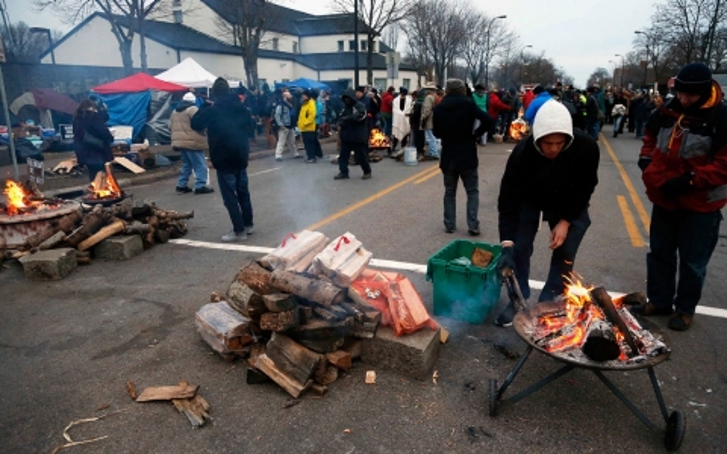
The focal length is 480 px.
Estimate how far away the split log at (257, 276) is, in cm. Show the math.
Endpoints: (241, 268), (278, 291)
Physical size ≈ 34.2 cm
Apparent size = sqrt((278 - 241)^2 + (291 - 268)^2) = 44 px
Distance from the camera = focal length * physical size / apparent size = 480 * 34.2 / 44 = 373.1 cm
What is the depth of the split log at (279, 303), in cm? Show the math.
Endpoints: (264, 304), (296, 300)
Physical size ≈ 23.1 cm
Apparent size = sqrt((296 - 264)^2 + (304 - 300)^2) = 32 px
Distance from the camera = focal length * physical size / apparent size = 480 * 23.1 / 32 = 346.5 cm
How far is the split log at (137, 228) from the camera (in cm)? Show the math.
Endpoints: (125, 227), (151, 228)
Physical size ≈ 34.9 cm
Apparent size = sqrt((151 - 125)^2 + (228 - 227)^2) = 26 px
Distance from the camera = focal length * physical size / apparent size = 480 * 34.9 / 26 = 644.3 cm
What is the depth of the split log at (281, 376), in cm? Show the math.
Endpoints: (255, 358), (306, 388)
Physical size ≈ 40.1 cm
Apparent size = sqrt((306 - 255)^2 + (388 - 358)^2) = 59 px
Distance from the camera = focal length * physical size / apparent size = 480 * 40.1 / 59 = 326.2 cm
